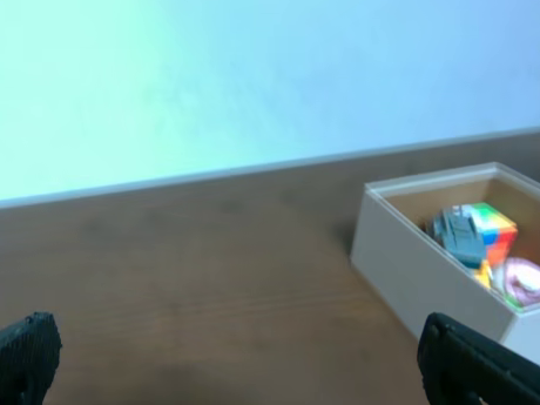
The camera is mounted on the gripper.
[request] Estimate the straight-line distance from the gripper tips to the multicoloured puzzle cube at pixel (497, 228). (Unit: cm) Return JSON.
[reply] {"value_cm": 44.9}
